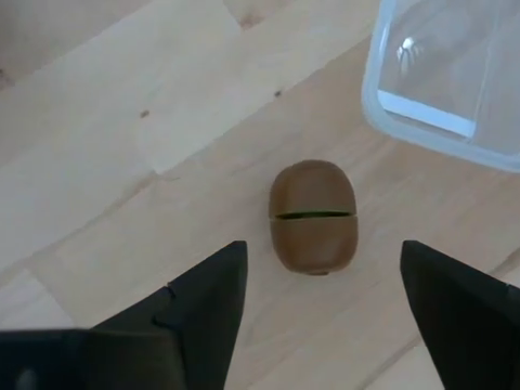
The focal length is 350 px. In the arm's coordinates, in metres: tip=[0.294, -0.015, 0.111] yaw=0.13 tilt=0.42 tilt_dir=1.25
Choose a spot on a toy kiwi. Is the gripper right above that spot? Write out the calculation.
Toy kiwi: pixel (312, 209)
Going straight down, the gripper lands at: (286, 237)
Offset right in the image ≈ 0.013 m
Offset up in the image ≈ 0.015 m
Image right, in the arm's axes = (cos(yaw), sin(yaw)) = (cos(0.13), sin(0.13)) = (0.992, 0.130)
Image up, in the arm's axes = (-sin(yaw), cos(yaw)) = (-0.130, 0.992)
Move = offset right * image right + offset up * image up = 0.013 * (0.992, 0.130) + 0.015 * (-0.130, 0.992) = (0.011, 0.017) m
Target = tip + move = (0.294, -0.015) + (0.011, 0.017) = (0.305, 0.002) m
Length of the move = sqrt(0.011^2 + 0.017^2) = 0.02025 m
Lined up (within 0.02 m)? 0.02025 >= 0.02, so no
